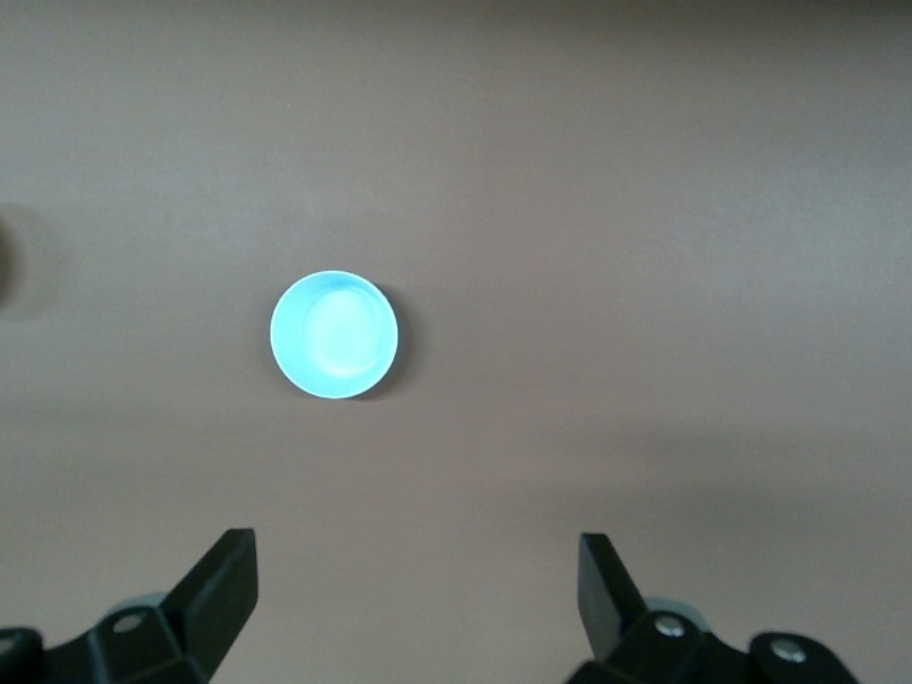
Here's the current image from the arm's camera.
> how far away is the blue bowl at 334,331 from the camera in this shot
about 21.9 inches
> How much is the width of the blue bowl at 334,331?
about 4.7 inches
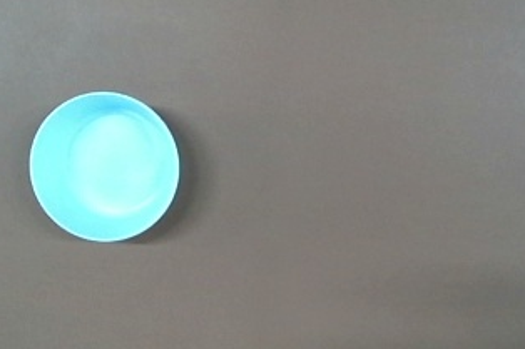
> how far away is the blue bowl at 104,162 from the camera in this shot
about 21.9 inches
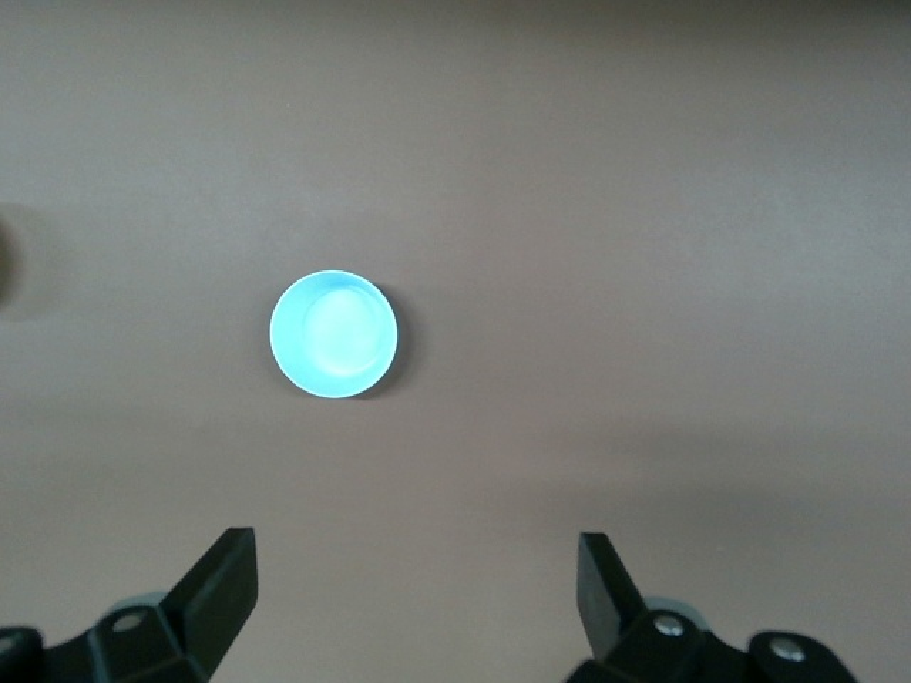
> how far away is the blue bowl at 333,330 from the camera in this shot
about 21.9 inches
